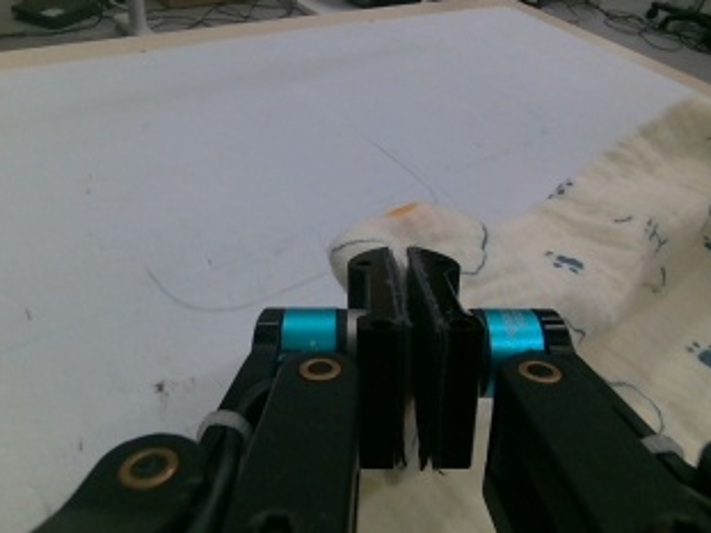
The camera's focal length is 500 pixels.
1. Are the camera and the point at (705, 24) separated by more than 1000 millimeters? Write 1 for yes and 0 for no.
1
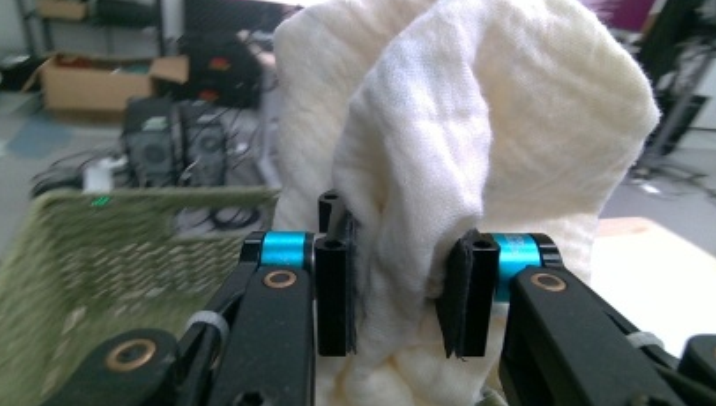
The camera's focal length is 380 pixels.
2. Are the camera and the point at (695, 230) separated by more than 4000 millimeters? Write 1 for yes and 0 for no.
0
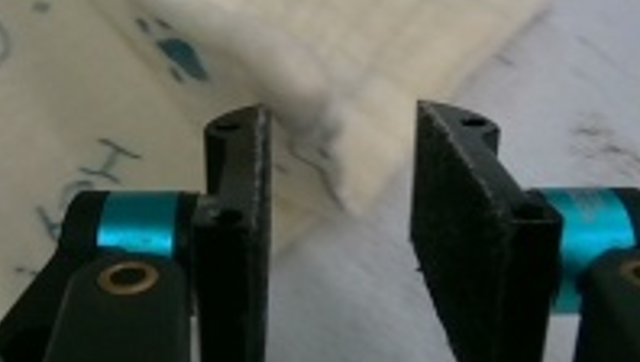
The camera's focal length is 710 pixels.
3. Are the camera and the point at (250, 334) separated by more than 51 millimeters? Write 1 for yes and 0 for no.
1
